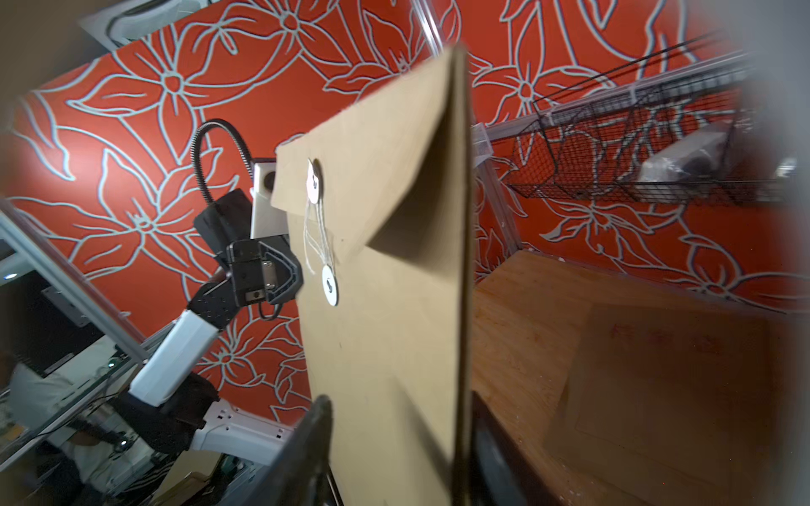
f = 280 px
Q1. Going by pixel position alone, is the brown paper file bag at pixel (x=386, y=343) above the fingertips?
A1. yes

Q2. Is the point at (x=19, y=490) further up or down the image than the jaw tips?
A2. down

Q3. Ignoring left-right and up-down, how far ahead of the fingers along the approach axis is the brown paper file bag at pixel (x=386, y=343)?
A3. 1.3 cm

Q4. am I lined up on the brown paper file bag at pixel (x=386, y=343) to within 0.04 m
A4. yes

